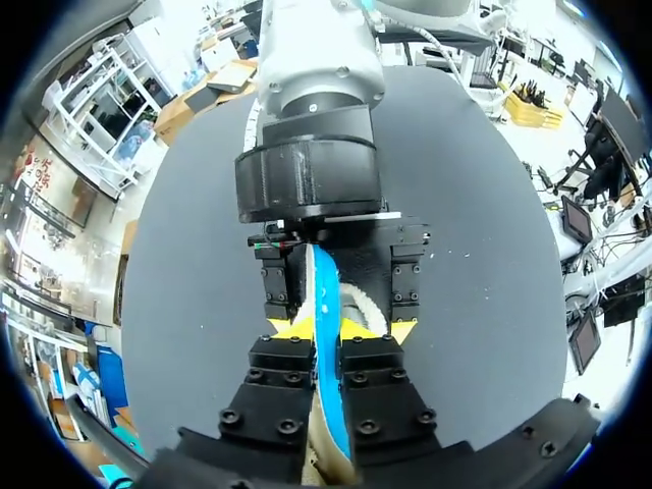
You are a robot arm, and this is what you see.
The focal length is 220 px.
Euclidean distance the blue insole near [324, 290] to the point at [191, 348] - 8.4 inches
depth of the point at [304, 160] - 2.7 inches
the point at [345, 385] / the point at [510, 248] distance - 8.8 inches
